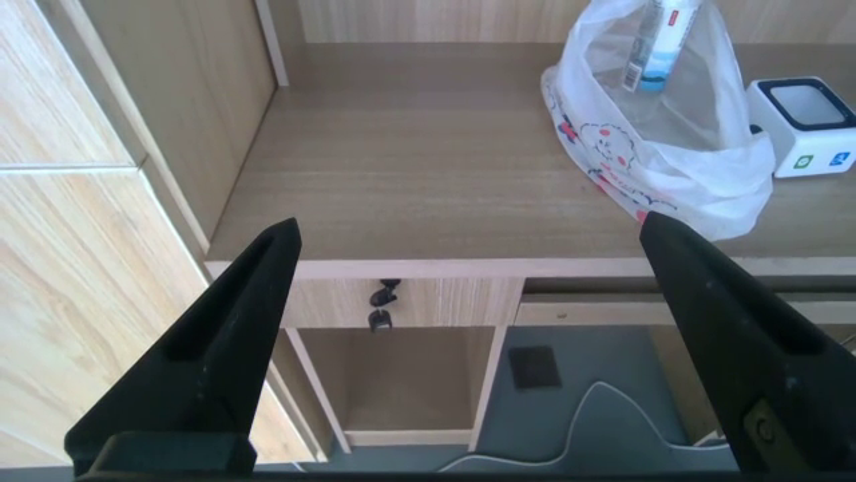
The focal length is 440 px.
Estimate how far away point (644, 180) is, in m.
0.427
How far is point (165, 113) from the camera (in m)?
0.360
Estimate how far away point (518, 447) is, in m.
1.025
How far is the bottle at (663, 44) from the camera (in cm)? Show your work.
Actual span ≈ 5.3 cm
Opposite edges: (638, 33), (679, 51)
Apparent span = √((679 − 638)² + (51 − 33)²) = 45 px
Depth = focal length × actual span ÷ apparent span = 440 × 5.3 ÷ 45 = 51.8 cm
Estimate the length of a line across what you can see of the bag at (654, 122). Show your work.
Actual span ≈ 20.3 cm
Opposite edges: (570, 155), (742, 88)
Apparent span = √((742 − 570)² + (155 − 88)²) = 185 px
